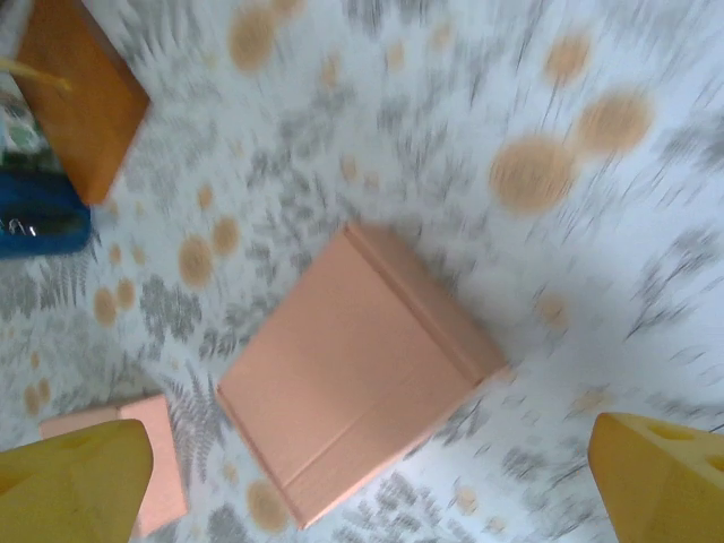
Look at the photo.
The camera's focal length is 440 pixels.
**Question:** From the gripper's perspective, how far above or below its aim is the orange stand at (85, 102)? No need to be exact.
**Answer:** 0.04 m up in the wrist view.

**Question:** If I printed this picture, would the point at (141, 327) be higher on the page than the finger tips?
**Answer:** Yes.

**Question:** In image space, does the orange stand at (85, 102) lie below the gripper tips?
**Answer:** No.

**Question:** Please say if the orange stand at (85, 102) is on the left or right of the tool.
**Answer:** Confirmed: left.

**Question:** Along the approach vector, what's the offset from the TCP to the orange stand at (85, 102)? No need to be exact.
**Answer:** 0.36 m forward.

